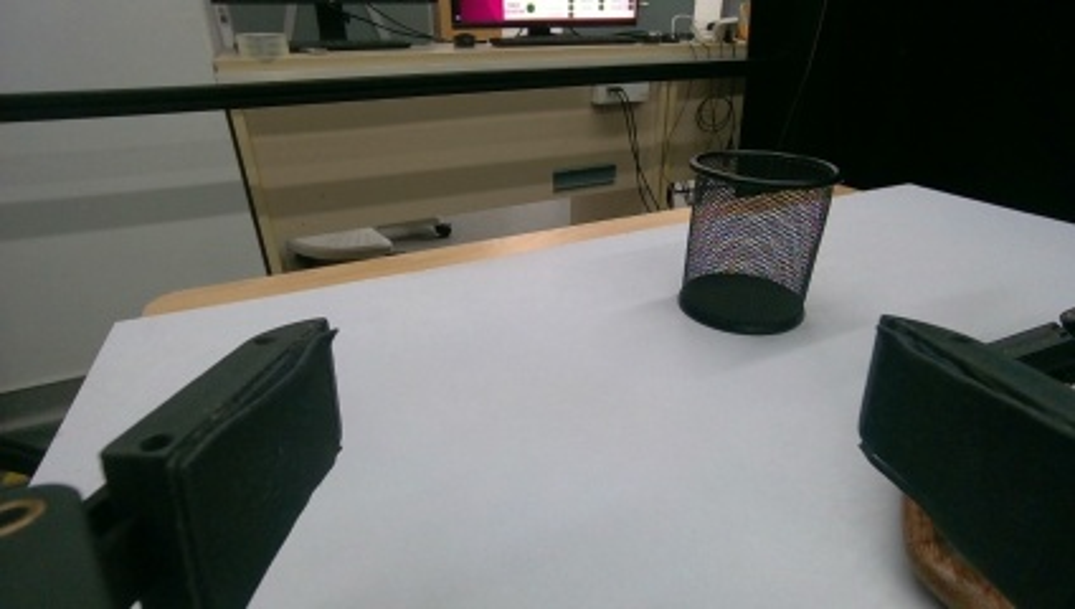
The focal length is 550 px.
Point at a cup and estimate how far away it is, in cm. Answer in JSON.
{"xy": [756, 239], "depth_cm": 32.2}
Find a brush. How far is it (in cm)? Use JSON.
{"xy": [931, 572], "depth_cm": 18.0}
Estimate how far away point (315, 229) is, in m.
1.386
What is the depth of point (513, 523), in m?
0.217
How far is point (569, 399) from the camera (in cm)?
28.8
